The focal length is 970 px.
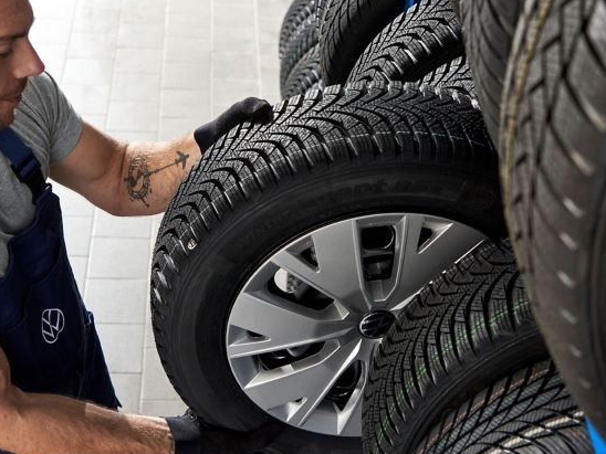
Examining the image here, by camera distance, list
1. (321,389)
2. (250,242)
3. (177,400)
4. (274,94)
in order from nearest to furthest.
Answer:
(250,242) → (321,389) → (177,400) → (274,94)

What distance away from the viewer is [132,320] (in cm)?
371

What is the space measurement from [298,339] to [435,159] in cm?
56

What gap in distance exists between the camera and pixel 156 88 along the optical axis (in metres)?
5.04

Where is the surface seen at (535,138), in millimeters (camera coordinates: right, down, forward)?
(195, -74, 819)

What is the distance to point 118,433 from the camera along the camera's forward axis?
1.99 m

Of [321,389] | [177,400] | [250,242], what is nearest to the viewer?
[250,242]

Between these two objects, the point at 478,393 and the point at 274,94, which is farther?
the point at 274,94

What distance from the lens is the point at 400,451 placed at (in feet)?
5.28

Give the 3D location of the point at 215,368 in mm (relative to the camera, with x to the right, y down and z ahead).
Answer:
(-179, 289, 1963)

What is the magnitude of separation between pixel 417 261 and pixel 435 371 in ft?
1.20

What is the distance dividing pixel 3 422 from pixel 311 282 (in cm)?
66

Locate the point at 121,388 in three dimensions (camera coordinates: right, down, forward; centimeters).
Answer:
(-66, 58, 346)

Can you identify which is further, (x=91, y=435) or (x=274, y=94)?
(x=274, y=94)

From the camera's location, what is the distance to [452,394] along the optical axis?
153 cm

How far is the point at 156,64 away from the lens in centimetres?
526

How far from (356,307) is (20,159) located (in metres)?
0.75

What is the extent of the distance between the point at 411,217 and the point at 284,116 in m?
0.30

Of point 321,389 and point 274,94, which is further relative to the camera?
point 274,94

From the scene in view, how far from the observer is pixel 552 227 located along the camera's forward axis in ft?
2.66

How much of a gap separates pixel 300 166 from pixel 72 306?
0.76 metres

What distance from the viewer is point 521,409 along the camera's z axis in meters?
1.38

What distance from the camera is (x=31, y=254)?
1.99 m
